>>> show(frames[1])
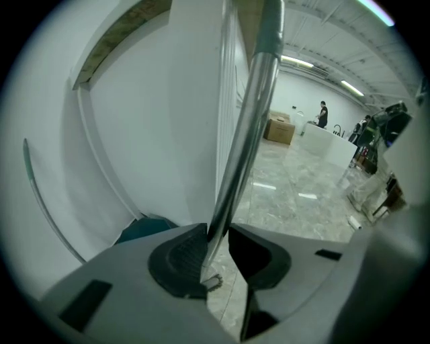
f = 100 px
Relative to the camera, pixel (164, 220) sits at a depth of 309 millimetres.
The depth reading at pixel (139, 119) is 115 millimetres.
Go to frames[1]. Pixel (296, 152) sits 1734 millimetres from the camera.
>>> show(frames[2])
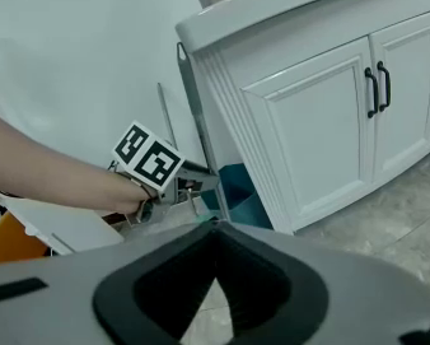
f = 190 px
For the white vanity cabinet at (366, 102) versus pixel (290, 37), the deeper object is the white vanity cabinet at (366, 102).
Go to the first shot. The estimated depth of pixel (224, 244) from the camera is 498 millimetres.
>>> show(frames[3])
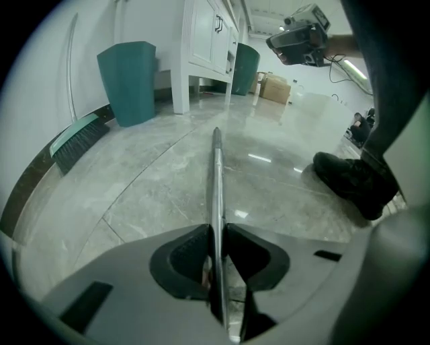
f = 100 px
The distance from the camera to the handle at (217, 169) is 154 millimetres.
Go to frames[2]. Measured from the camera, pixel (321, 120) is 380 millimetres away.
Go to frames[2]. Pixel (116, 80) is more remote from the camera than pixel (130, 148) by 475 millimetres.
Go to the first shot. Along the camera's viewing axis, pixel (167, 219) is 317 millimetres out.
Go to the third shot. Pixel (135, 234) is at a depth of 86 millimetres.
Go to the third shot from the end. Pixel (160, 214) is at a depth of 320 millimetres.
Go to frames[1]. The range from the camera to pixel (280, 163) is 1283 millimetres.
